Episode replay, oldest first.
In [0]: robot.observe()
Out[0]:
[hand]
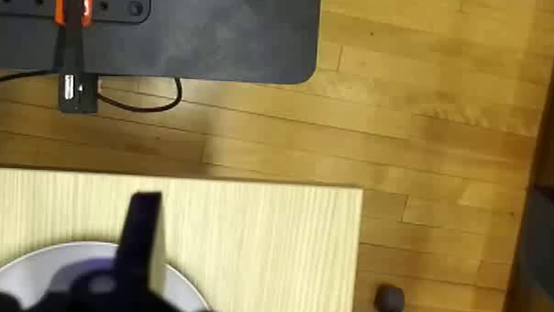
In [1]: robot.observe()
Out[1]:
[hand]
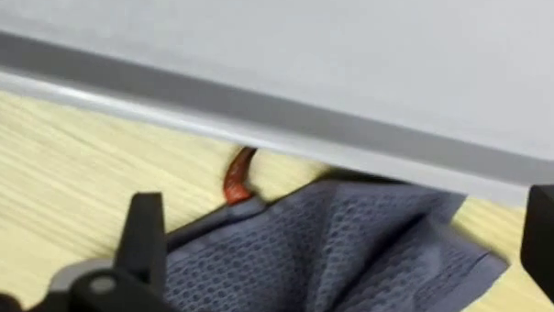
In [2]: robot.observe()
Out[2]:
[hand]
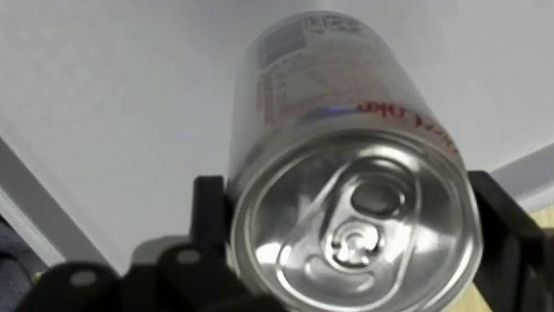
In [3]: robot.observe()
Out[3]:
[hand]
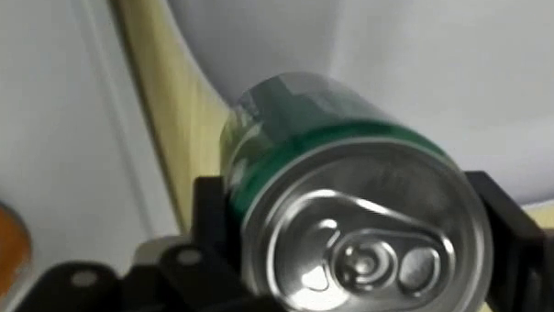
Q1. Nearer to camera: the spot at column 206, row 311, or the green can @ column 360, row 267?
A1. spot at column 206, row 311

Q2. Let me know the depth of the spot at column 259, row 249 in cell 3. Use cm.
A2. 14

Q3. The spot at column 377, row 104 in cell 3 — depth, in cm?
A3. 30

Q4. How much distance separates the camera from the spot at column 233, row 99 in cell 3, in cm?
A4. 29

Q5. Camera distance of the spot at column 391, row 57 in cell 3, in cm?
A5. 29

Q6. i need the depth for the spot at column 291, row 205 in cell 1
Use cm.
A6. 33

